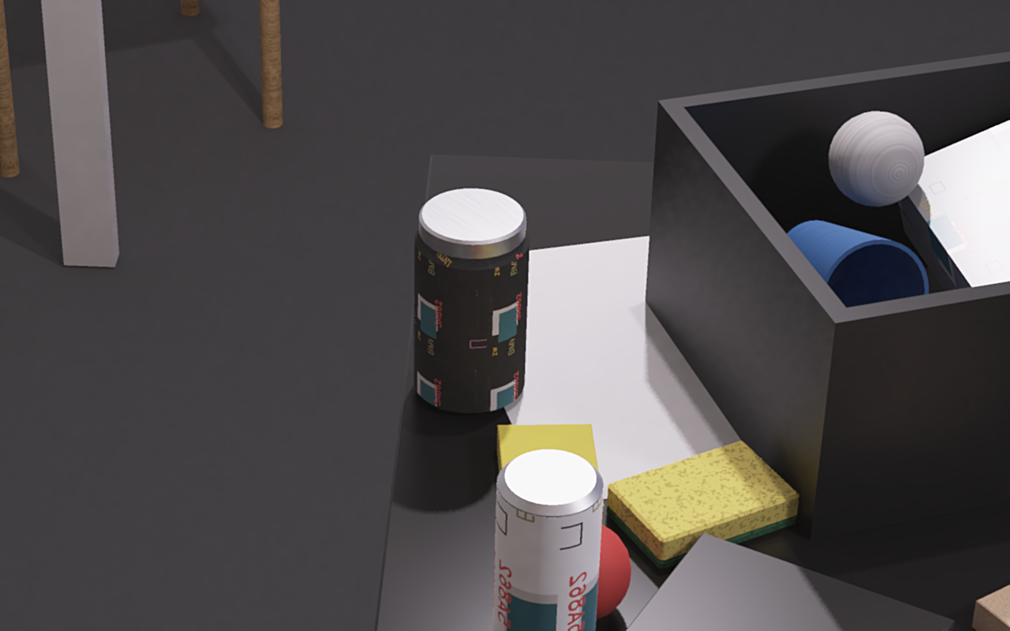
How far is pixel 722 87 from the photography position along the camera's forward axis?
143.83 inches

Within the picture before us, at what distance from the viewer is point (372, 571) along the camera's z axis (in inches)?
106.11

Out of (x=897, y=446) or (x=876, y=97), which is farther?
(x=876, y=97)

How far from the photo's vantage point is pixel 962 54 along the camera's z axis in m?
3.760

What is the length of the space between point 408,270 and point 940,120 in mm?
1439

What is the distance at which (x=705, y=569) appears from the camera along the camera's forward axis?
1.562 m

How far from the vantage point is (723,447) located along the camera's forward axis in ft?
5.472

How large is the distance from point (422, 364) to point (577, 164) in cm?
36.6

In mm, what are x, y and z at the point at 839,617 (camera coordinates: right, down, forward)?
(205, 186, 1526)

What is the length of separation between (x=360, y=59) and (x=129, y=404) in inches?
36.43

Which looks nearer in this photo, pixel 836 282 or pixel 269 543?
pixel 836 282

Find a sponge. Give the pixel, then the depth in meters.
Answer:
(701, 502), 1.616 meters

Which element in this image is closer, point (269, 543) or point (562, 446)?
point (562, 446)

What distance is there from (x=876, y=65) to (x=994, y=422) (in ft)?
7.090

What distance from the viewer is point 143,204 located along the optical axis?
10.930 feet

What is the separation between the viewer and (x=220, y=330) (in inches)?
121.31

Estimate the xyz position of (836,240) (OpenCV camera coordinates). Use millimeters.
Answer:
(222, -51, 1670)

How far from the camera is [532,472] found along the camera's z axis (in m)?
1.235
